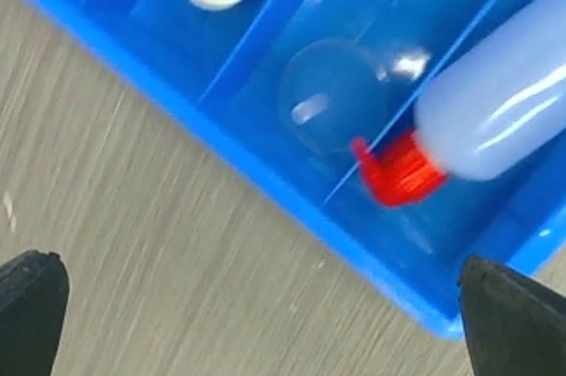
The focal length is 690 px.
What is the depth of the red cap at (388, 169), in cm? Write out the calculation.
True span ≈ 3.4 cm
Opposite edges: (363, 178), (425, 156)
Span in pixels = √((425 - 363)² + (178 - 156)²) = 66 px
Distance = focal length · true span / span in pixels = 690 · 3.4 / 66 = 35.5 cm
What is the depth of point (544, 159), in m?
0.374
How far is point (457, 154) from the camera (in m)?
0.335
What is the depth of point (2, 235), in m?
0.467
